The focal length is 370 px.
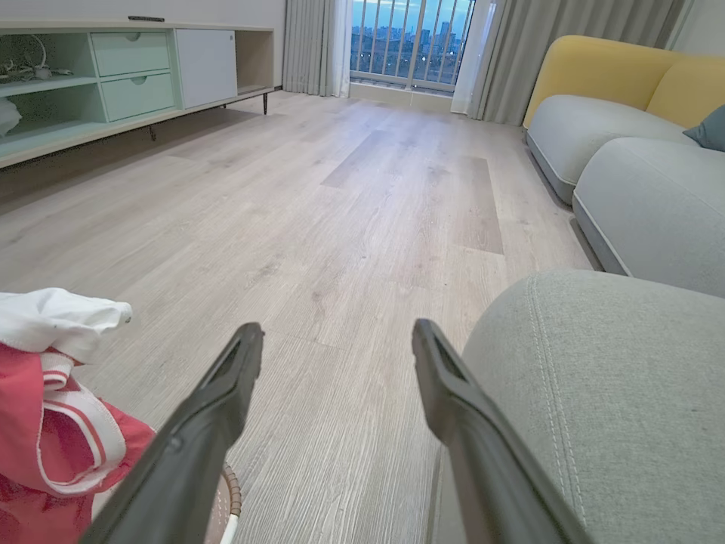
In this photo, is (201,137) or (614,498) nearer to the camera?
(614,498)

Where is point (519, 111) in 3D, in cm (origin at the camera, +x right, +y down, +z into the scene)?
(131.9, -135.5, 326.5)

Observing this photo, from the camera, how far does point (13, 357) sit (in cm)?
22.4

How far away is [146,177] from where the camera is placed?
1.392 meters

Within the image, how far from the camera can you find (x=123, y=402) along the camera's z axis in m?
0.595

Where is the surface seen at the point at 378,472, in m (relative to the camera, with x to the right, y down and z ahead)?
(0.024, 0.303, 0.568)

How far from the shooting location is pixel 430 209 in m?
1.466

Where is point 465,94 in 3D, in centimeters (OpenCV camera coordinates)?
(89.0, -154.2, 332.4)

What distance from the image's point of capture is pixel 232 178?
4.873ft

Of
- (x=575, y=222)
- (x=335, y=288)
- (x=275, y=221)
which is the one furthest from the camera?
(x=575, y=222)

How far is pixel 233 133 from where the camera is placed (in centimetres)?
205.1

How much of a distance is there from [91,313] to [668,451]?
0.395m

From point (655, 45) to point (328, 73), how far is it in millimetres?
2545

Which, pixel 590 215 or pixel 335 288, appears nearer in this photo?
pixel 335 288

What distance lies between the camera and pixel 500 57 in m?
3.128

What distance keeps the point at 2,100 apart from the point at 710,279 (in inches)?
70.92

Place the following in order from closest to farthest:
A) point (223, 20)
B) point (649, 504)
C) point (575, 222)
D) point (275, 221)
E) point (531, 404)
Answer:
1. point (649, 504)
2. point (531, 404)
3. point (275, 221)
4. point (575, 222)
5. point (223, 20)

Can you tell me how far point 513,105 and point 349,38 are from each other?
1531 millimetres

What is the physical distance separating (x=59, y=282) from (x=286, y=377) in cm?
60.9

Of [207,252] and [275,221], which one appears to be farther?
[275,221]

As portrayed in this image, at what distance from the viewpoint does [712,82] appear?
1.720 metres

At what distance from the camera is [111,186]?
1.295m

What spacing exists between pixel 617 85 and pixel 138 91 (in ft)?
8.376
